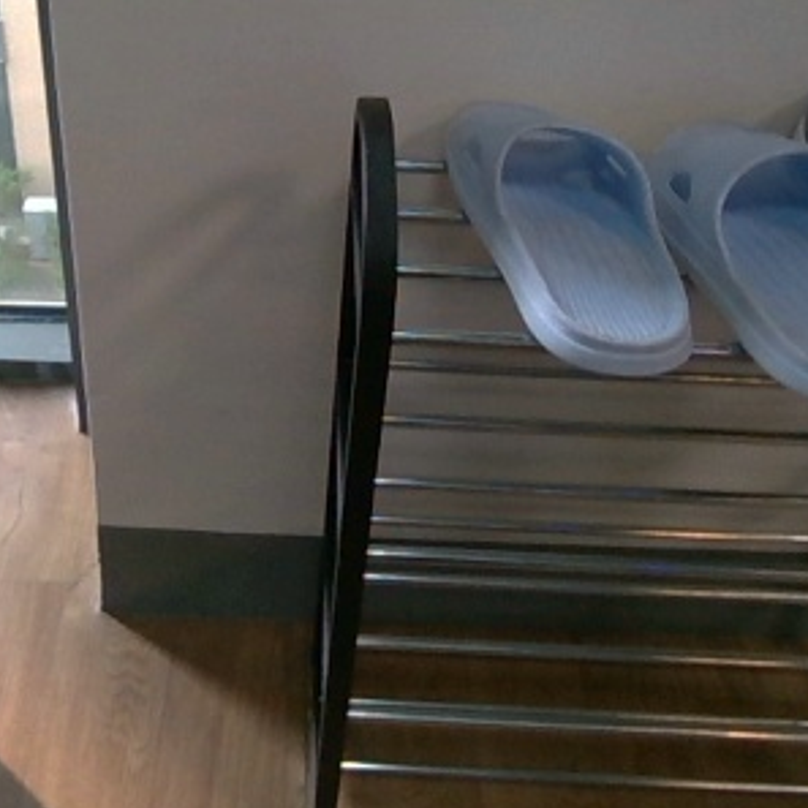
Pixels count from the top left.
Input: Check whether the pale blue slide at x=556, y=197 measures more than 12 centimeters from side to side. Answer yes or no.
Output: no
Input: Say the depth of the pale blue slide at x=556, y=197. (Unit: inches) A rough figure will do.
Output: 22 inches
